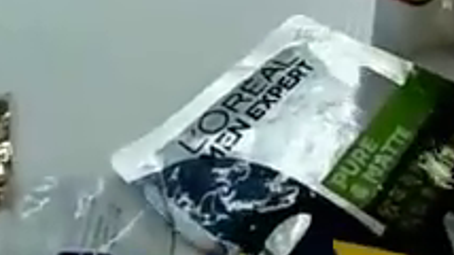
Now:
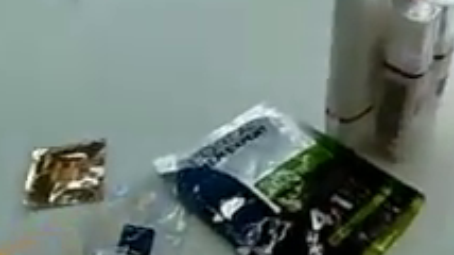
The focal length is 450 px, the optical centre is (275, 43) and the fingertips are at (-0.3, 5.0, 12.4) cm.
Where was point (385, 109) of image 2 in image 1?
out of view
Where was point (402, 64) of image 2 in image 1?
out of view
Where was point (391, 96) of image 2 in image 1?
out of view
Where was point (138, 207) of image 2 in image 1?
[78, 213]
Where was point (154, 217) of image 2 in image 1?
[107, 230]
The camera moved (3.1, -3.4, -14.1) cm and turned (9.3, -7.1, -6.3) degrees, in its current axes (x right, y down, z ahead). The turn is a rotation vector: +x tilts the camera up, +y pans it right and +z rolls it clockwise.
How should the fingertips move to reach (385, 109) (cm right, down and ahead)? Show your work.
Same point in image 1: out of view, so can't triangulate
Depth ~ 29.9 cm
Right of the camera ~ 7.5 cm
Down from the camera ~ 4.5 cm
From the fingertips = (right, down, depth) - fingertips = (7.5, 4.5, 29.9) - (-0.3, 5.0, 12.4) = (7.8, -0.5, 17.5) cm
If I closed now, would that point be between the fingertips? no
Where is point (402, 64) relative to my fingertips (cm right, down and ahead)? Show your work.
Same point in image 1: out of view, so can't triangulate
Depth ~ 27.6 cm
Right of the camera ~ 8.0 cm
Down from the camera ~ 1.3 cm
From the fingertips = (right, down, depth) - fingertips = (8.0, 1.3, 27.6) - (-0.3, 5.0, 12.4) = (8.3, -3.7, 15.2) cm
If I closed now, would that point be between the fingertips? no
